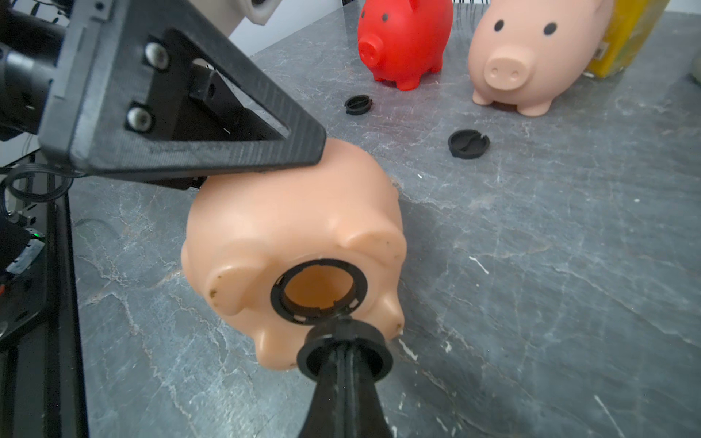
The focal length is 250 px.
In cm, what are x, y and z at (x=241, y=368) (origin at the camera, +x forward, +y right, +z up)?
(15.9, -6.6, -9.1)

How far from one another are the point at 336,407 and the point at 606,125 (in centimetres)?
31.3

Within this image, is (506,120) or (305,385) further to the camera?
(506,120)

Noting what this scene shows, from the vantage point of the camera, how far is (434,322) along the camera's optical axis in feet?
0.504

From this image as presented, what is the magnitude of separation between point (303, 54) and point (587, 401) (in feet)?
1.835

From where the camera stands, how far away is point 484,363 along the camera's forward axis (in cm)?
13.7

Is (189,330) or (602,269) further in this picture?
(189,330)

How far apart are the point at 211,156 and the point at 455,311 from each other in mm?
156

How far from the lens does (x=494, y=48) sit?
213mm

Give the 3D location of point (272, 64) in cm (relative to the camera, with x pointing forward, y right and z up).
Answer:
(47.7, -13.6, 27.9)

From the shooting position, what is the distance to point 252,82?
93 millimetres

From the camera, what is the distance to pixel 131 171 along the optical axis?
3.27 inches

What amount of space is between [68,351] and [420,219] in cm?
29.1

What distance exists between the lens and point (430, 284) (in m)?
0.168

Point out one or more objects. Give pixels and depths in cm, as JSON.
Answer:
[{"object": "peach-tan piggy bank", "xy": [291, 227], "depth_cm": 9.3}]

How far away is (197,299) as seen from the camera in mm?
196

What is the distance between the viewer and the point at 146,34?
81mm

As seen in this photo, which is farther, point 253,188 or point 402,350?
point 402,350
